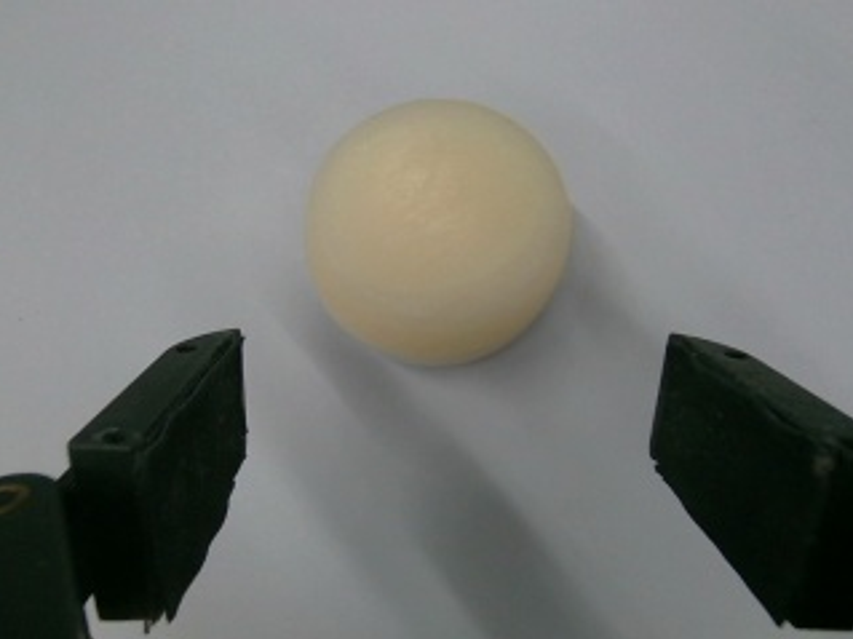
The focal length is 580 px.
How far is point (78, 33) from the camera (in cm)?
20.7
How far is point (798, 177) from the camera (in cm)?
16.9
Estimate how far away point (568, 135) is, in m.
0.179
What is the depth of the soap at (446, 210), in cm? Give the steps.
True size ≈ 6.6 cm
Endpoints: (378, 348), (495, 114)
Size in pixels = √((495 - 378)² + (348 - 114)²) = 262 px
Distance from the camera = focal length × true size / size in pixels = 580 × 6.6 / 262 = 14.6 cm
